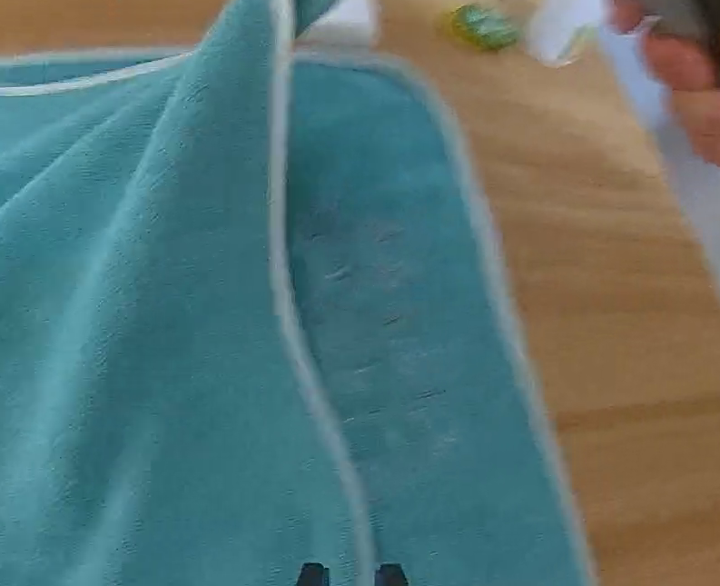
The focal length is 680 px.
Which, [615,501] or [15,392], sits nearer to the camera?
[15,392]

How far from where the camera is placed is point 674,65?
0.189 meters

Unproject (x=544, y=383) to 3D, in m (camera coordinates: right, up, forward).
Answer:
(0.083, -0.039, 0.297)

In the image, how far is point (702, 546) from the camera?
28.1 cm

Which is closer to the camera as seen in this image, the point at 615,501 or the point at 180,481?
the point at 180,481

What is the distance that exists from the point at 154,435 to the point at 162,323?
0.042 meters

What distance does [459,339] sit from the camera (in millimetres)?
285

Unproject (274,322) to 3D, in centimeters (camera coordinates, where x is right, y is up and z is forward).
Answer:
(-3.3, -1.1, 26.0)

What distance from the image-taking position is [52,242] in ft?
0.811

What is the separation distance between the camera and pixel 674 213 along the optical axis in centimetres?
40.0

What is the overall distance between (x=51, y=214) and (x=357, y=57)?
182 millimetres

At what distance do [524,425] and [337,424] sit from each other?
81mm

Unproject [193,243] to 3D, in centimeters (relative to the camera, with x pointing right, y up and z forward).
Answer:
(-6.4, 2.0, 25.8)

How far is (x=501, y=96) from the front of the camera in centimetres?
39.9

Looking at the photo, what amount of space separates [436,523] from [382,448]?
35mm

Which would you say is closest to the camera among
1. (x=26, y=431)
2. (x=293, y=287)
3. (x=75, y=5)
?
(x=26, y=431)

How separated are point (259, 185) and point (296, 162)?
1.25 inches

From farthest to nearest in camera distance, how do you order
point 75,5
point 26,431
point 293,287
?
point 75,5 > point 293,287 > point 26,431

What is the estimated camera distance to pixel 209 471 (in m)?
0.228

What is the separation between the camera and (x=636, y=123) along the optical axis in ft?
1.441

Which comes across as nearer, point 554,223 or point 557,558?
point 557,558

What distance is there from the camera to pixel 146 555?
0.206m

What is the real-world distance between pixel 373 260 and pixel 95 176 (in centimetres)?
12.2
